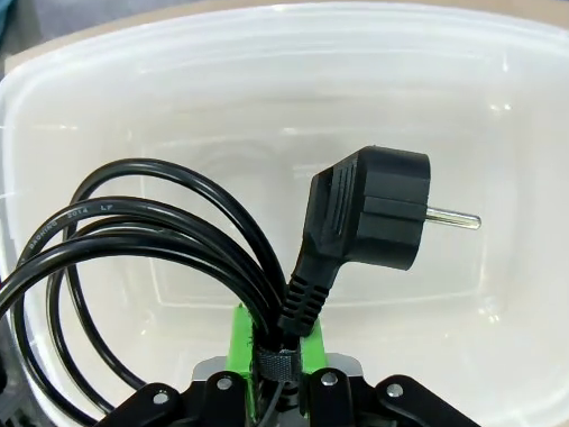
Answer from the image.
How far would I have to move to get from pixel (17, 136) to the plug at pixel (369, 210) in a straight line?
Roughly 180 millimetres
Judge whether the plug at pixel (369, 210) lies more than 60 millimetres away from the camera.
Yep
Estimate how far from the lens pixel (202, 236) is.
Roughly 127 millimetres
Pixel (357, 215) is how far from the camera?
Roughly 107 millimetres
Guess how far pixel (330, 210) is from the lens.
Roughly 113 millimetres
